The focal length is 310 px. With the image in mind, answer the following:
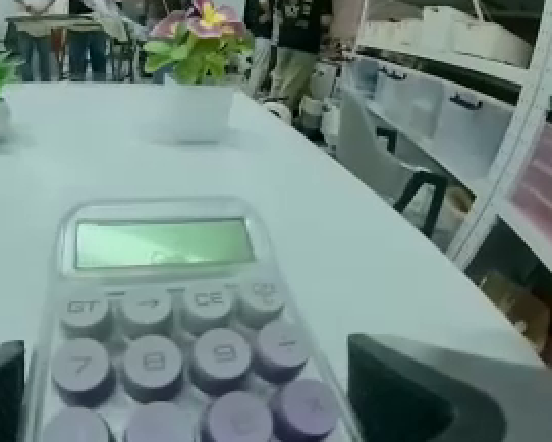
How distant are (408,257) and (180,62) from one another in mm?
268

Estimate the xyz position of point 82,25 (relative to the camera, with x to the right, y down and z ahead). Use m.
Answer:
(-0.982, -1.057, 1.220)

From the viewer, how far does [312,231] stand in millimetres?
246

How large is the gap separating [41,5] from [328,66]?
340.3 centimetres

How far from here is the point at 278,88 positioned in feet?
9.666

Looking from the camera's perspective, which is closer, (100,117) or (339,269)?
(339,269)

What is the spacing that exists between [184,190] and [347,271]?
0.142 meters

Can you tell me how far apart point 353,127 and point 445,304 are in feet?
3.131

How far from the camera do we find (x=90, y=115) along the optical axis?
0.358 meters

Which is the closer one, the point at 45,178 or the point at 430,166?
the point at 45,178

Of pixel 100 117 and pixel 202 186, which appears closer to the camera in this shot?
pixel 202 186

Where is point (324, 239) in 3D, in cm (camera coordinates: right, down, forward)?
(3.7, 1.4, 24.1)

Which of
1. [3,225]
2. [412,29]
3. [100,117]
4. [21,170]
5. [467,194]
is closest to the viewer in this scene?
[3,225]

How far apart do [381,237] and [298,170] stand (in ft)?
0.393

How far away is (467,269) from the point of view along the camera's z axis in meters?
1.240

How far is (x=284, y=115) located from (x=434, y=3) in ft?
4.894

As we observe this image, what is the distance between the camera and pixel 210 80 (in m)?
0.295

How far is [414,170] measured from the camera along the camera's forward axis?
987 mm

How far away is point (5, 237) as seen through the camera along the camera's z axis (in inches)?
5.86

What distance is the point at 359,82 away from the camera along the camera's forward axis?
221.6 centimetres

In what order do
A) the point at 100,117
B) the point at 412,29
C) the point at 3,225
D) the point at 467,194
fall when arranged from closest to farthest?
the point at 3,225 → the point at 100,117 → the point at 467,194 → the point at 412,29

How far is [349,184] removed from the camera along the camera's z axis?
0.339 metres

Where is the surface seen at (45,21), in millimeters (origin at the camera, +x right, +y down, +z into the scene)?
(-1105, -1017, 1059)
